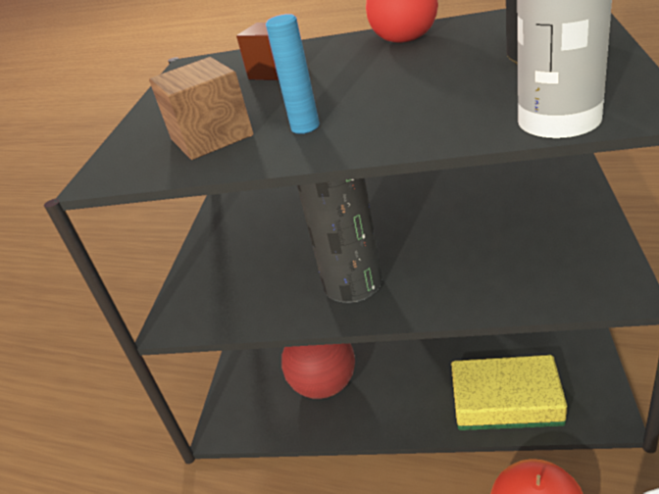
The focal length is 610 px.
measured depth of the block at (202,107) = 17.4 inches
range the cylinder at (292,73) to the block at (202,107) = 2.8 inches
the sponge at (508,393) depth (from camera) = 22.5 inches
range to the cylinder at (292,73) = 16.8 inches
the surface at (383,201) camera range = 25.4 inches
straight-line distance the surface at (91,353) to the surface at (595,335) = 23.7 inches
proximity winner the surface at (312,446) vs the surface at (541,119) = The surface at (541,119)
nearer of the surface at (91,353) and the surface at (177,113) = The surface at (177,113)
